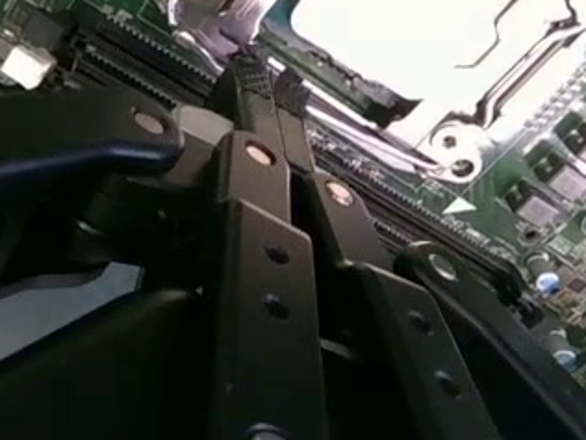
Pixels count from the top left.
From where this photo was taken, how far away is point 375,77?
It's roughly 167 mm from the lens.
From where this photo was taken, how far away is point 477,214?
It's roughly 204 mm from the lens.
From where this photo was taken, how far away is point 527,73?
It's roughly 174 mm from the lens.
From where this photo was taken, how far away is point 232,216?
It's roughly 97 mm from the lens.
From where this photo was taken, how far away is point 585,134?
It's roughly 189 mm from the lens.
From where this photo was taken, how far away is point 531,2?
It's roughly 162 mm from the lens.
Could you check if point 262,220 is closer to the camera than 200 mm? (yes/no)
Yes.
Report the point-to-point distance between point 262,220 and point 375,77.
roughly 79 mm
